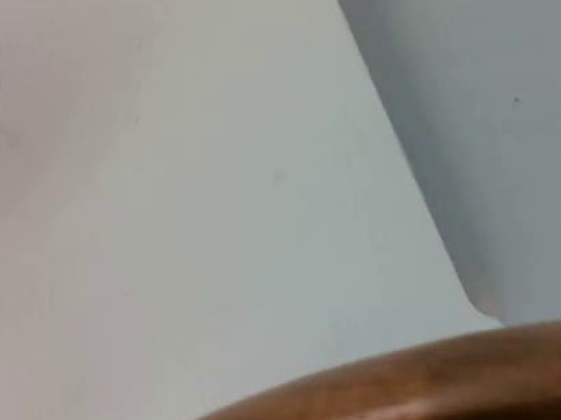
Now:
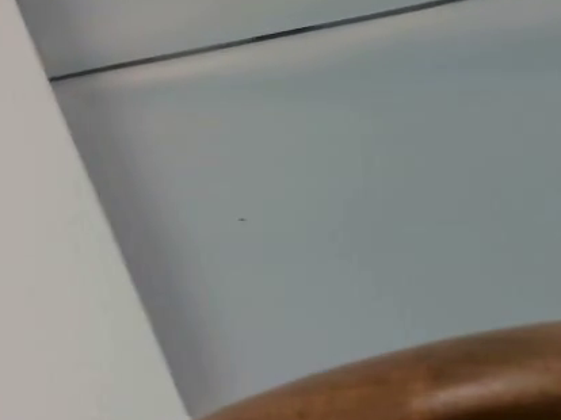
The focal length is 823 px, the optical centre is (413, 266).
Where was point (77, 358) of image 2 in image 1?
[368, 245]
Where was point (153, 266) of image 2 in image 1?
[430, 154]
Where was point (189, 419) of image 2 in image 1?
[470, 305]
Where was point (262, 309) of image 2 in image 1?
[540, 194]
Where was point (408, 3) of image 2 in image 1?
out of view
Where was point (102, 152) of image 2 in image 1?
[378, 41]
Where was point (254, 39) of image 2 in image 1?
out of view
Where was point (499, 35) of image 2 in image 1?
out of view
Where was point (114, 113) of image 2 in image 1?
out of view
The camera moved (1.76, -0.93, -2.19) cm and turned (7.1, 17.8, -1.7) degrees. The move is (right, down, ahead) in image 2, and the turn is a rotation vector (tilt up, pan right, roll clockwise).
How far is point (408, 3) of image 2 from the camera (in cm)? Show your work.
Same point in image 1: out of view, so can't triangulate
Depth by eye ≈ 45.4 cm
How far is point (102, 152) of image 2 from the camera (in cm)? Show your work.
Same point in image 1: (378, 41)
Lens distortion: small
Without the rotation = (378, 41) rotated by (-7.1, -17.8, 1.7) degrees = (120, 133)
Shift in y = 133 - 152 = -19 px
Pixels from centre = 133 - 266 = -133 px
Depth = (focal length * move down - pixels from centre * move ahead) / shift = (823 * (-0.93) - (-133) * (-2.19)) / (-19) = (-765.39 - 291.27) / (-19) = -1056.66 / (-19) = 55.6 cm
